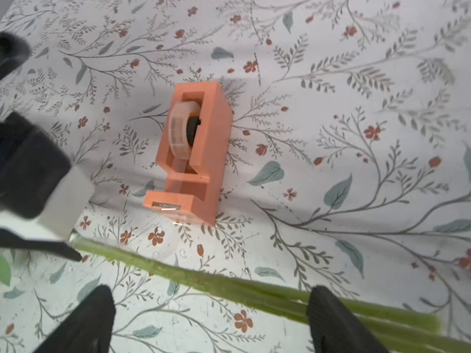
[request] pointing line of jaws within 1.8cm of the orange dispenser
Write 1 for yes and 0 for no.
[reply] 0
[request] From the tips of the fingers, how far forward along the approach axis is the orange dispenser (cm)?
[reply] Approximately 10.0cm
